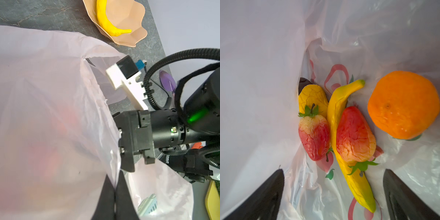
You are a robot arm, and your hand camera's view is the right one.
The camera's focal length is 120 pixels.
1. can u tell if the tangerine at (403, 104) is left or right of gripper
Right.
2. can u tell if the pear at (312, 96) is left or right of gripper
Left.
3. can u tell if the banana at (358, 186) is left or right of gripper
Right.
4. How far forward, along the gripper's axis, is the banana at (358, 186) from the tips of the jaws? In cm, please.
Approx. 5 centimeters.
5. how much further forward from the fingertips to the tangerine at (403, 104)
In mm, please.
Approx. 28 millimeters.
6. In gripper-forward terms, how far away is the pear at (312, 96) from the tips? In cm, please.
Approx. 15 centimeters.
